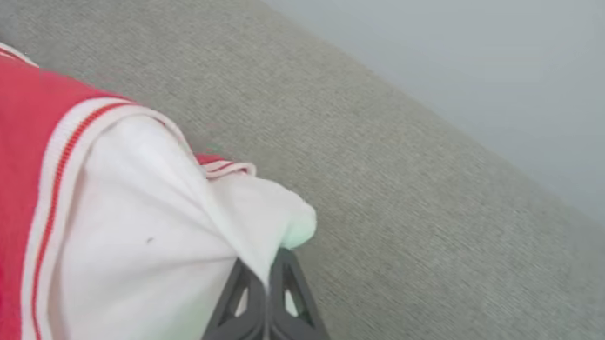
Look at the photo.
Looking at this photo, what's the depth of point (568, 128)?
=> 438 millimeters
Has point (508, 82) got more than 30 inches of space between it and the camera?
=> no
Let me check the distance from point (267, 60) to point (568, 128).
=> 312 millimeters
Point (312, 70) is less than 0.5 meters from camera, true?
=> yes
